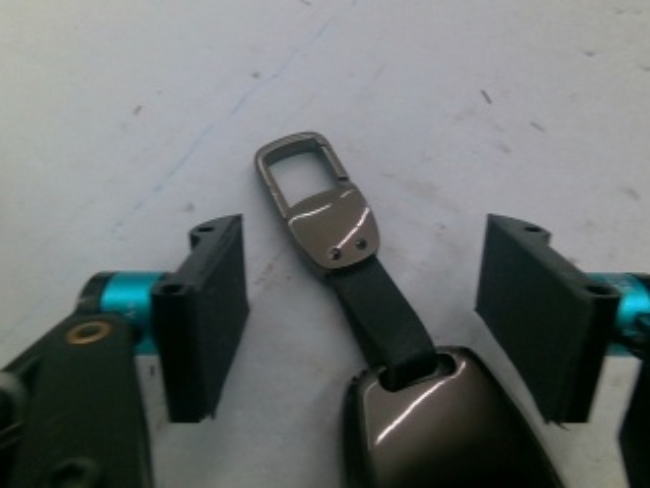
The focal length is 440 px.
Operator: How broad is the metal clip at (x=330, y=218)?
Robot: 2.0 centimetres
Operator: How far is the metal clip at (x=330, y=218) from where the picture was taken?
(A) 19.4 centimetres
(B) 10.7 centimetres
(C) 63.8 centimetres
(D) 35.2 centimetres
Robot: B
